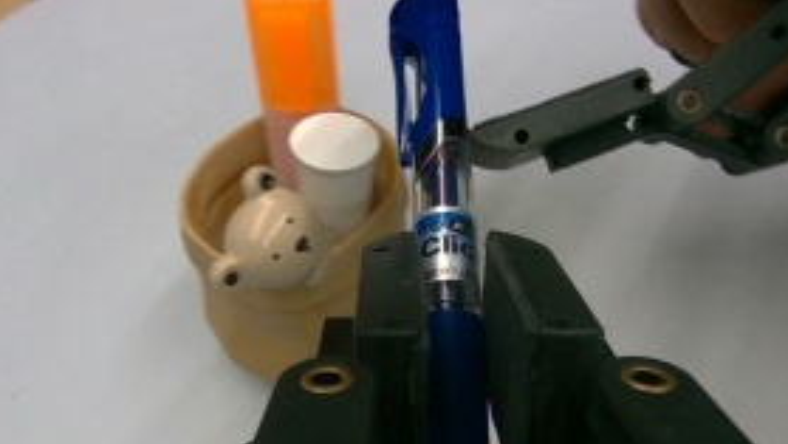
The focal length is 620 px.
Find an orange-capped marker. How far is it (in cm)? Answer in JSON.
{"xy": [292, 52], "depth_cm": 18.8}
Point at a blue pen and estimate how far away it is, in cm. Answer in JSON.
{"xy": [444, 241], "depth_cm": 10.0}
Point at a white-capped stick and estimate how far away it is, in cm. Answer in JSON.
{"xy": [334, 168], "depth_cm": 17.7}
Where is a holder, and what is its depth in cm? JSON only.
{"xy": [275, 320], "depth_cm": 20.3}
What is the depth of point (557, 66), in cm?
34.2
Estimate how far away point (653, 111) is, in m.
0.136
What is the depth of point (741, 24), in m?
0.166
